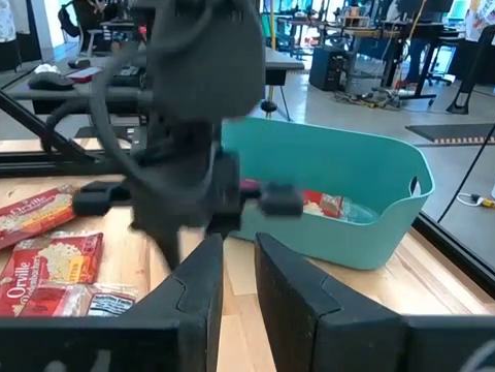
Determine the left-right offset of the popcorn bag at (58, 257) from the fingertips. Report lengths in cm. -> left by 19
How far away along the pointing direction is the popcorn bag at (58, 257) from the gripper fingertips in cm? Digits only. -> 24
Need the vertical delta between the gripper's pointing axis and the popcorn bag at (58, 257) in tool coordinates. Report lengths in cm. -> down by 16
